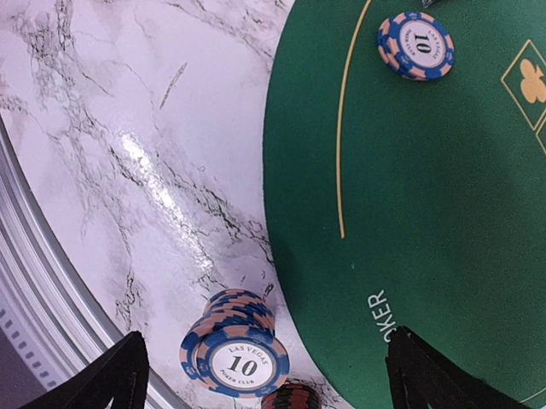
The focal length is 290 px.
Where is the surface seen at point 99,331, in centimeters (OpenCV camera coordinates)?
(-11.4, 8.9, 16.6)

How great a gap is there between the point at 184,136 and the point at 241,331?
9.9 cm

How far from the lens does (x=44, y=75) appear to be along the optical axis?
14.6 centimetres

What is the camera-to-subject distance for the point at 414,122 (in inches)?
5.47

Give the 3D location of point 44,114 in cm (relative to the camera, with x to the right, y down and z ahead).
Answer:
(-14.5, -5.8, 14.9)

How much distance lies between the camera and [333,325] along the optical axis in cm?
15.3

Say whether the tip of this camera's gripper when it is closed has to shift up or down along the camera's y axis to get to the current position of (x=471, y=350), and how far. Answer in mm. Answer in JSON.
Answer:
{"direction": "down", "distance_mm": 52}

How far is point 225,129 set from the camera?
146 millimetres

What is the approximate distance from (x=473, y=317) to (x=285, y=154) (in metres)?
0.160

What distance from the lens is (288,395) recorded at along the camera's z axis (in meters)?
0.151

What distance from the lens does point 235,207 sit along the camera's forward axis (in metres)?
0.150

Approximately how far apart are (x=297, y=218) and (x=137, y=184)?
8.8 centimetres

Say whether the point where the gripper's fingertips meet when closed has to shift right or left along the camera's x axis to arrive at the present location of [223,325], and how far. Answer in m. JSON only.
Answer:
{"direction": "left", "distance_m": 0.018}

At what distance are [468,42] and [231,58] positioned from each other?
0.471 feet

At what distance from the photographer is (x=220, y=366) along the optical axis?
0.110 metres

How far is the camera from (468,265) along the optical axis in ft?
0.479

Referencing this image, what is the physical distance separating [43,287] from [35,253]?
0.026 meters

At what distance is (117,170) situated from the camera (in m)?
0.151

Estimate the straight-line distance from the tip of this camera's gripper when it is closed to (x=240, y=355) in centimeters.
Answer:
2.3

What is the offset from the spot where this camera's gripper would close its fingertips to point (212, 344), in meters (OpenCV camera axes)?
(-0.023, 0.006, 0.015)

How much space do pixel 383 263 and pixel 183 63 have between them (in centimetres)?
15.3

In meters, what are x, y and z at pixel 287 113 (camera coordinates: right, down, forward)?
(0.010, -0.044, 0.142)
